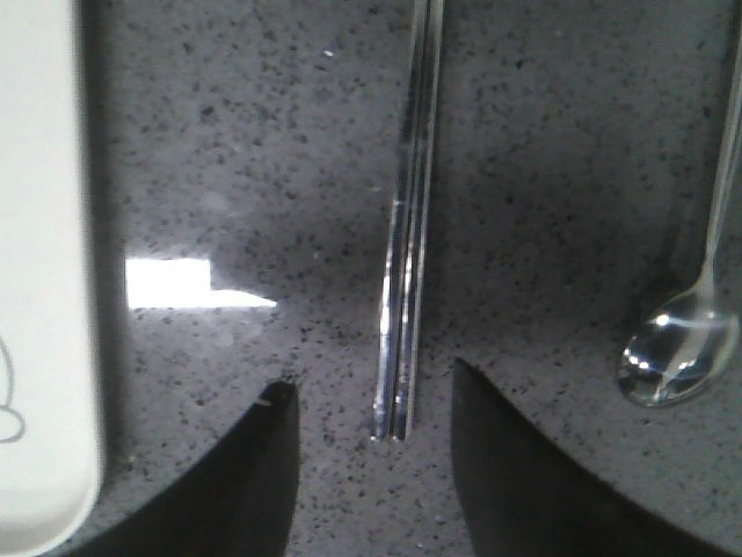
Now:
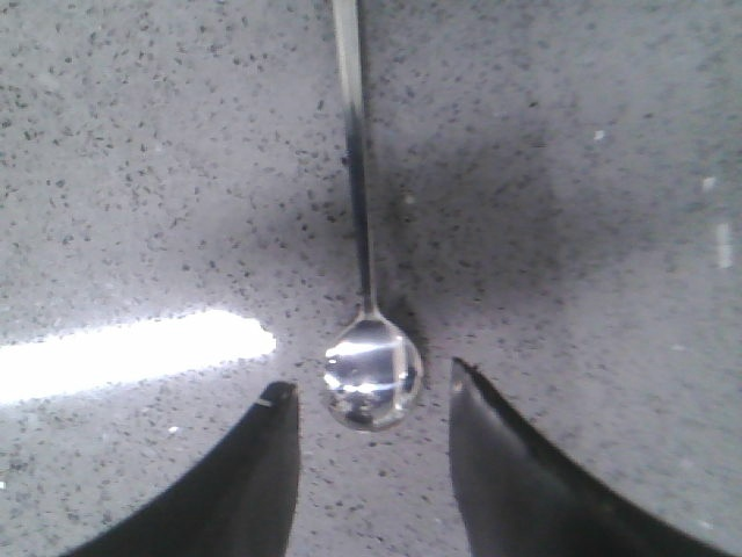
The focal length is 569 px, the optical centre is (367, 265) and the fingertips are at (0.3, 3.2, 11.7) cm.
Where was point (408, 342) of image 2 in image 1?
[720, 326]
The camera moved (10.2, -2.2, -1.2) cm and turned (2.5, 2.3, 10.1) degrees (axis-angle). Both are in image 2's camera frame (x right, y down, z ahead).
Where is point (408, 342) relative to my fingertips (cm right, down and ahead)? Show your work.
In image 1: (720, 326)
Lens distortion: small
Corrected for the turn = (720, 326) rotated by (-2.5, -2.3, -10.1) degrees = (697, 290)
Disparity in x = 697 - 408 = 289 px
Pixels from centre = 697 - 367 = 330 px
Depth = (focal length * move right - pixels from centre * move ahead) / disparity = (569 * 10.2 - 330 * (-1.2)) / 289 = (5803.8 - (-396)) / 289 = 6199.8 / 289 = 21.5 cm
Right of the camera = (x - centre x) * depth / focal length = (408 - 367) * 21.5 / 569 = 1.5 cm
Down from the camera = (y - centre y) * depth / focal length = (342 - 265) * 21.5 / 569 = 2.9 cm
Offset = (right, down, depth) - fingertips = (1.5, 2.9, 21.5) - (0.3, 3.2, 11.7) = (1.2, -0.3, 9.8) cm
If I closed now, would that point be between the fingertips? no
